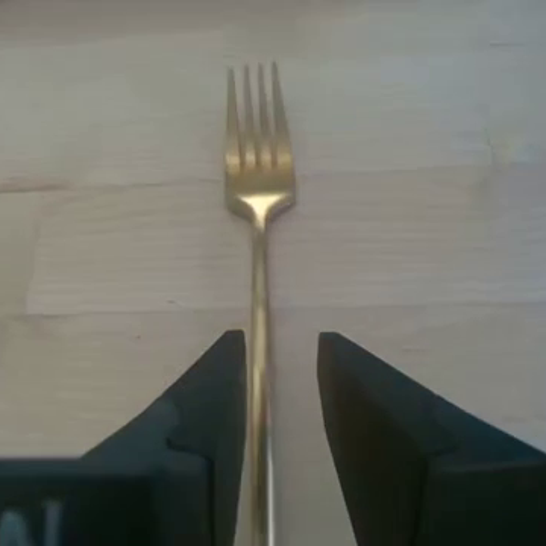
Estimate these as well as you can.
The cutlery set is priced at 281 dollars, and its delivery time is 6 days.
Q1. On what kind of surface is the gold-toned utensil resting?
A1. A light wooden surface

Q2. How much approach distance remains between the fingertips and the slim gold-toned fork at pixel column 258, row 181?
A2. about 6.5 centimeters

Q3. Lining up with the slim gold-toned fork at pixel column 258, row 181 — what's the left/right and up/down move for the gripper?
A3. 0.7 centimeters to the left and 2.7 centimeters up

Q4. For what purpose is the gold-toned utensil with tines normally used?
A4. Eating food

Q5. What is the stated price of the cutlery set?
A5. 281 dollars

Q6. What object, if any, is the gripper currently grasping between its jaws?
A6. Nothing; the jaws are open

